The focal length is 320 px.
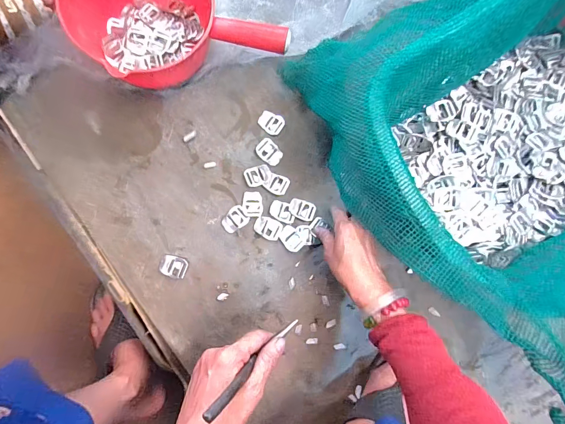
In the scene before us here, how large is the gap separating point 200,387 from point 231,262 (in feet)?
0.640

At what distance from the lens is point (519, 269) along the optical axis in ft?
1.362

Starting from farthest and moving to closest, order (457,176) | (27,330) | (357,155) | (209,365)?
(27,330)
(357,155)
(457,176)
(209,365)

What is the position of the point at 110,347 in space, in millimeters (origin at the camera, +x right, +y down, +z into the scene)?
(-283, 222, 531)

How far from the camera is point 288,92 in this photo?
49.7cm

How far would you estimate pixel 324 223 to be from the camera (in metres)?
0.477

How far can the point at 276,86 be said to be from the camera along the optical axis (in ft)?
1.635

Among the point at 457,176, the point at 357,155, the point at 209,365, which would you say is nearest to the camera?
the point at 209,365

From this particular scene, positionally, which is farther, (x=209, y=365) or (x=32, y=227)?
(x=32, y=227)

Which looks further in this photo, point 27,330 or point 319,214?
point 27,330

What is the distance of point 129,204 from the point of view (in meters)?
0.462

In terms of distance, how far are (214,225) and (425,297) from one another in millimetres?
335

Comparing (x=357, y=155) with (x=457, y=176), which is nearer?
(x=457, y=176)

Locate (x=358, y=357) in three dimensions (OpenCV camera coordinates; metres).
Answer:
(0.111, 0.212, 0.470)

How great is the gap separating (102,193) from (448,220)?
47.9cm

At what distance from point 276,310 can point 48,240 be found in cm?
46.7

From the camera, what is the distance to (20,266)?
0.601 meters

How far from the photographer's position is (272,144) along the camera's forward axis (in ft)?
1.588

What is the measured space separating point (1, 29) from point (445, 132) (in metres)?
0.621

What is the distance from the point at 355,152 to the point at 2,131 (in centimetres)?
51.7

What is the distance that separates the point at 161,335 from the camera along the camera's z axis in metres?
0.450

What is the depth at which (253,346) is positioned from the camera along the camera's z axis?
31.9 centimetres

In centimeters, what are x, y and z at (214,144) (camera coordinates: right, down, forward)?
(-10.1, -10.2, 48.4)
